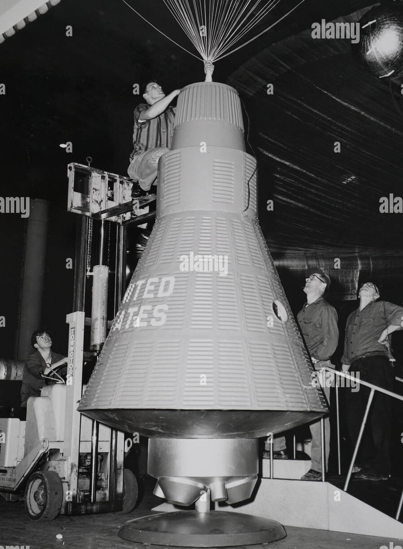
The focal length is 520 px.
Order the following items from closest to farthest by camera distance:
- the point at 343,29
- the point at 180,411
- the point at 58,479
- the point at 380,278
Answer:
the point at 180,411, the point at 58,479, the point at 343,29, the point at 380,278

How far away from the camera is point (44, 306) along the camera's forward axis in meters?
9.60

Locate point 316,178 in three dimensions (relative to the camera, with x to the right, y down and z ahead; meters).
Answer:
(1.43, -1.20, 6.50)

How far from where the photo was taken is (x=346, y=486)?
3.33 m

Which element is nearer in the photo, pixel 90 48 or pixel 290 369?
pixel 290 369

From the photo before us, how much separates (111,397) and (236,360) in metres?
0.64

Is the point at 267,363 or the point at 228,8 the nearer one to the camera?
the point at 267,363

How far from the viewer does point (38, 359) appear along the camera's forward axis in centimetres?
477

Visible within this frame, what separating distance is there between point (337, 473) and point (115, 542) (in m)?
1.96

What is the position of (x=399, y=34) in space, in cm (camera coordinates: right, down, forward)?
(148, -180, 392)

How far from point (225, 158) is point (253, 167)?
23 centimetres

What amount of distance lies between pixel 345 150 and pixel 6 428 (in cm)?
457

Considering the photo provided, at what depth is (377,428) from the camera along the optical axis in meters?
3.72

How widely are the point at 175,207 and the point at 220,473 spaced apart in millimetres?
1464

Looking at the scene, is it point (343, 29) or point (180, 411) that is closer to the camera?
point (180, 411)

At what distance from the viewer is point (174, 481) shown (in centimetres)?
257

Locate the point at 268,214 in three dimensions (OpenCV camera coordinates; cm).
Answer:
(94, -84, 733)

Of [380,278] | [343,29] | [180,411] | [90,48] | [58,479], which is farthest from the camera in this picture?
[380,278]

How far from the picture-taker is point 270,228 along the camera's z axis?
7682mm

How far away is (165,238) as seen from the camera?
9.54 feet

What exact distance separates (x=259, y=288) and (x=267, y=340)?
302 millimetres

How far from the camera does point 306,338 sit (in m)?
4.15

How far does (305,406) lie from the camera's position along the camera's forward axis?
2565 millimetres
